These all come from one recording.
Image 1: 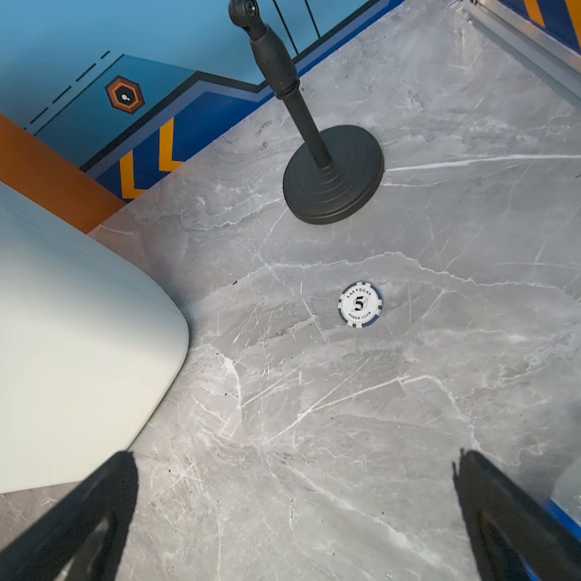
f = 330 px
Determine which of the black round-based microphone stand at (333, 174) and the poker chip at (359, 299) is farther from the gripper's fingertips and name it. the black round-based microphone stand
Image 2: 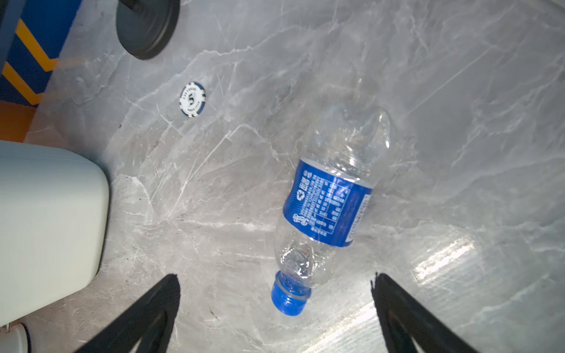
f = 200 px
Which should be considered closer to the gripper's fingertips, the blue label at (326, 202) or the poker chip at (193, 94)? the blue label
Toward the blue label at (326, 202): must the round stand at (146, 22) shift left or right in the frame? right
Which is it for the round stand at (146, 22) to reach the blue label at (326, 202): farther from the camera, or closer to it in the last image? closer
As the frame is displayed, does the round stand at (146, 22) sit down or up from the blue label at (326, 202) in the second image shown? up
